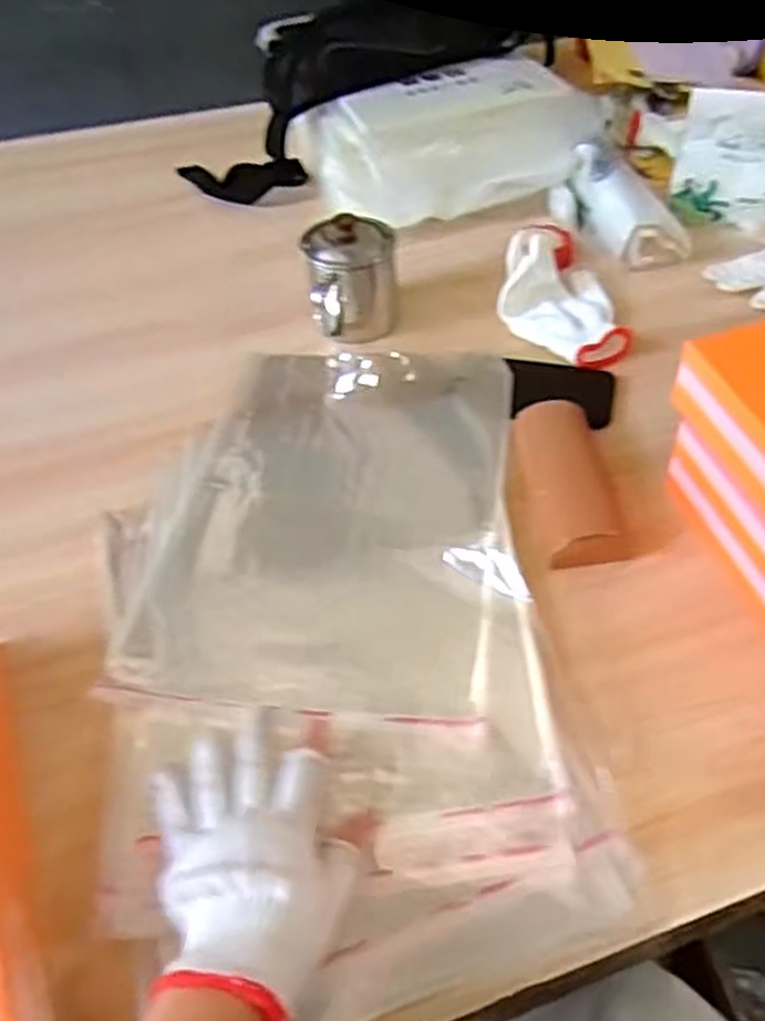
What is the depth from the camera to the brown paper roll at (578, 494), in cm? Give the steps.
Edges: (540, 402), (594, 564)
Real span parallel to the image plane ~ 13.7 cm
Span in pixels = sqrt((594 - 540)**2 + (564 - 402)**2) = 171 px
Focal length ~ 850 px
Distance = focal length * real span / span in pixels = 850 * 13.7 / 171 = 68.1 cm
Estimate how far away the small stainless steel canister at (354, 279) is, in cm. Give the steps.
Edges: (348, 213), (348, 344)
Real span parallel to the image plane ~ 12.7 cm
Span in pixels = 344 - 213 = 131 px
Distance = focal length * real span / span in pixels = 850 * 12.7 / 131 = 82.4 cm
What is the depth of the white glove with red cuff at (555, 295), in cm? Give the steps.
Edges: (514, 232), (605, 368)
Real span parallel to the image plane ~ 16.5 cm
Span in pixels = sqrt((605 - 514)**2 + (368 - 232)**2) = 164 px
Distance = focal length * real span / span in pixels = 850 * 16.5 / 164 = 85.5 cm
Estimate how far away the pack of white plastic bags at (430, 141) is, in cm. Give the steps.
Edges: (313, 182), (597, 100)
Real span parallel to the image plane ~ 35.0 cm
Span in pixels = sqrt((597 - 313)**2 + (182 - 100)**2) = 296 px
Distance = focal length * real span / span in pixels = 850 * 35.0 / 296 = 100.5 cm
